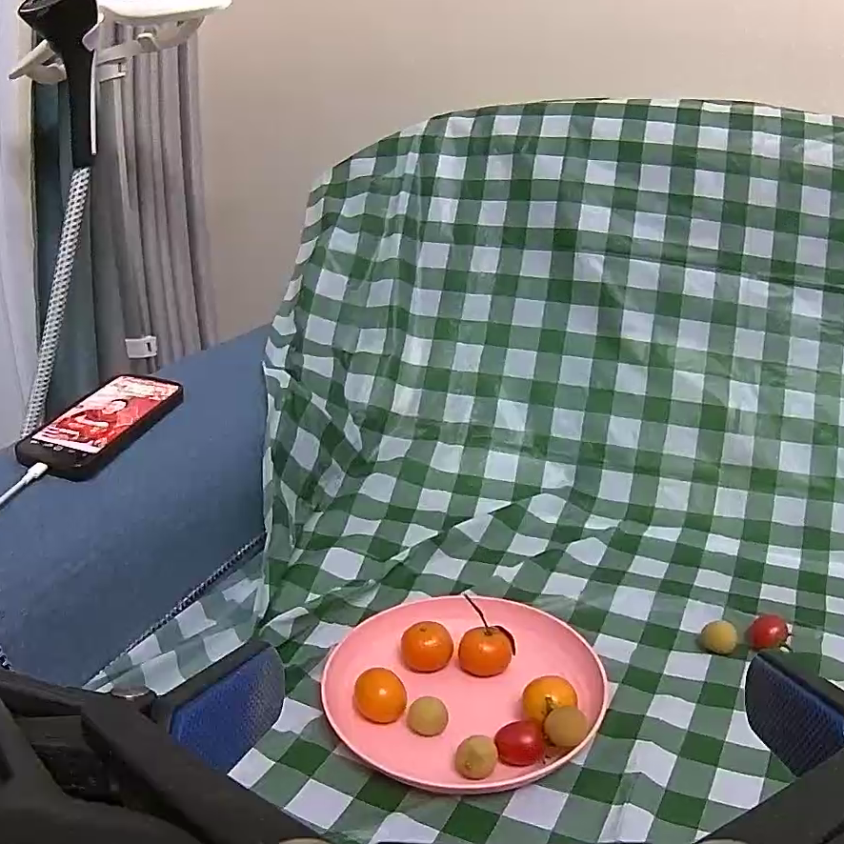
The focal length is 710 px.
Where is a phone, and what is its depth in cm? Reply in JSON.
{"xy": [91, 432], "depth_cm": 48.1}
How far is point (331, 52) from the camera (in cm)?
92.3
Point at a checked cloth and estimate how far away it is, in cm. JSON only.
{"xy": [642, 371], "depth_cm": 74.6}
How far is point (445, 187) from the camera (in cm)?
79.0
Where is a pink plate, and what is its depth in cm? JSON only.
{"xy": [552, 647], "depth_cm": 52.8}
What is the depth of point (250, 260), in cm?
112.0
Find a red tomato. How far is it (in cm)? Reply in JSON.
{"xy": [520, 742], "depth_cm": 42.8}
